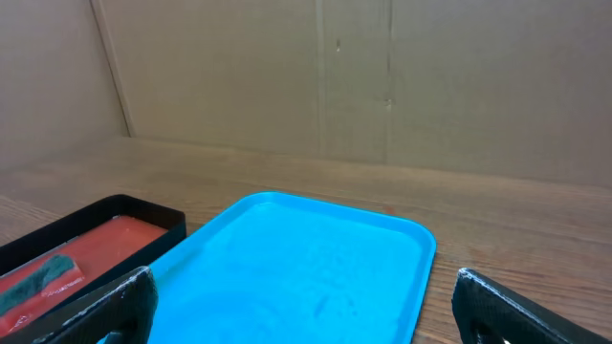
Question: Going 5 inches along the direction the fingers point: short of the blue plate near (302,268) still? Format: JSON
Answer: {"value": true}

